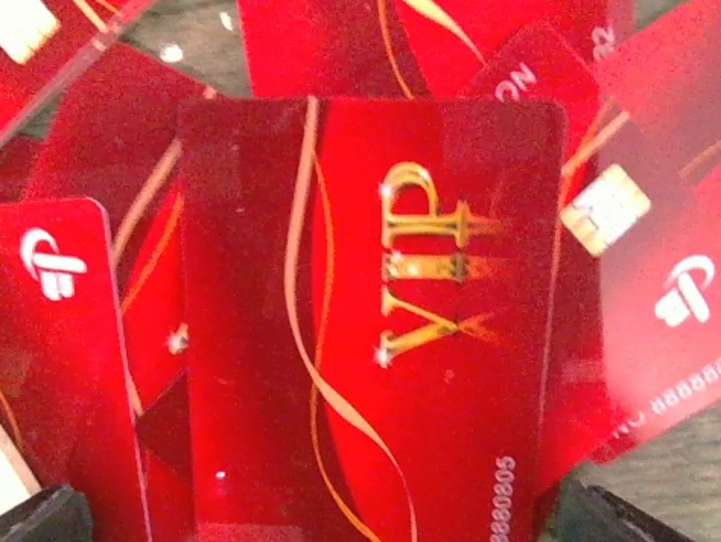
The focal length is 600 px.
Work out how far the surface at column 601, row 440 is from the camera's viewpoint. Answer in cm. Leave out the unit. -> 9.4
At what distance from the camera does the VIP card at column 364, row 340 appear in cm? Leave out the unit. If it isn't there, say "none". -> 8.9
